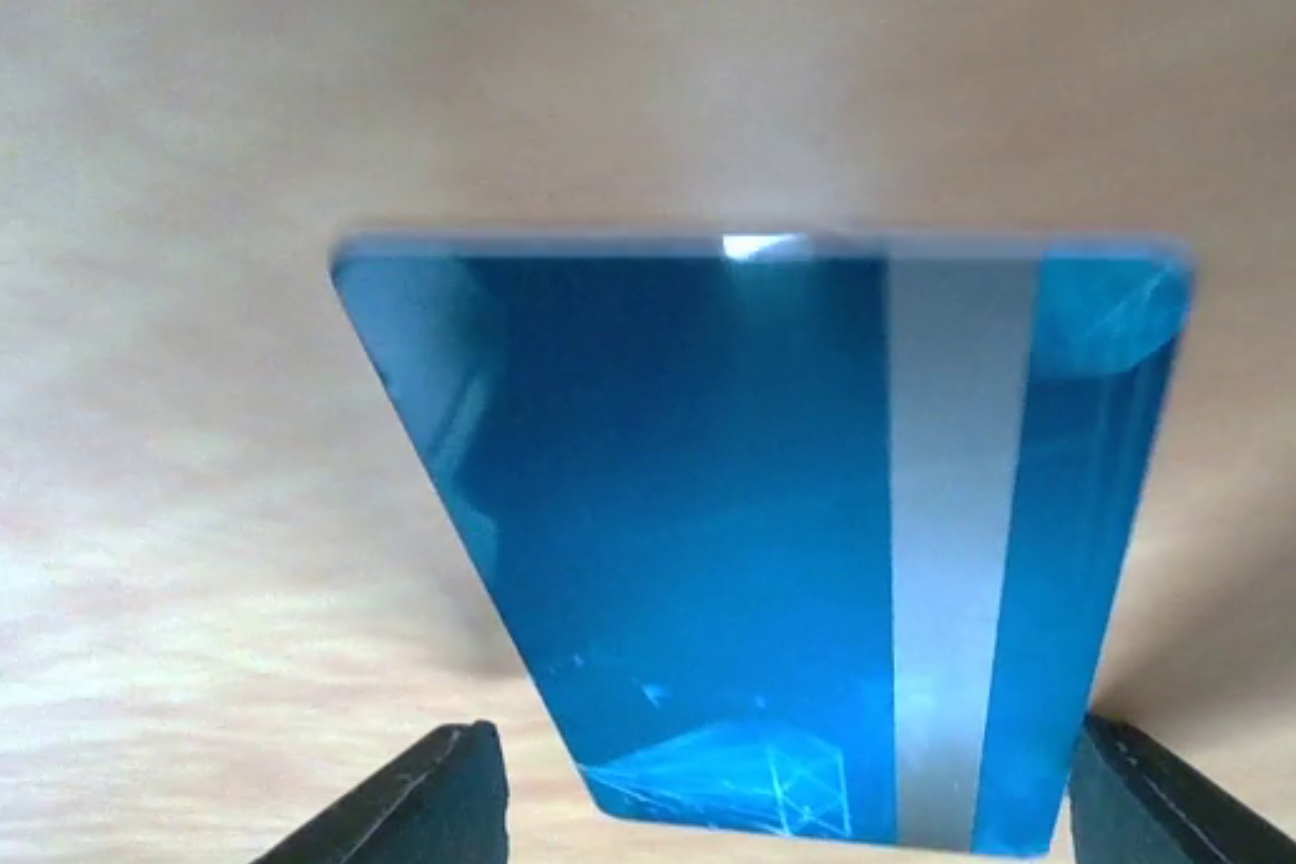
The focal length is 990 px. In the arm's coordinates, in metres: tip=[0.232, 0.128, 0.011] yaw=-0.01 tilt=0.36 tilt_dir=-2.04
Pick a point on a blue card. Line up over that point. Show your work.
Blue card: pixel (792, 496)
Going straight down, the gripper lands at: (796, 726)
Offset right in the picture ≈ 0.000 m
Offset up in the picture ≈ 0.035 m
Picture right, in the arm's axes = (cos(yaw), sin(yaw)) = (cos(-0.01), sin(-0.01)) = (1.000, -0.010)
Picture up, in the arm's axes = (-sin(yaw), cos(yaw)) = (0.010, 1.000)
Move = offset right × picture right + offset up × picture up = 0.000 × (1.000, -0.010) + 0.035 × (0.010, 1.000) = (0.000, 0.035) m
Goal = tip + move = (0.232, 0.128) + (0.000, 0.035) = (0.232, 0.163) m
Distance to move = √(0.000² + 0.035²) = 0.035 m
Lined up already (within 0.02 m)? 0.035 ≥ 0.02, so no
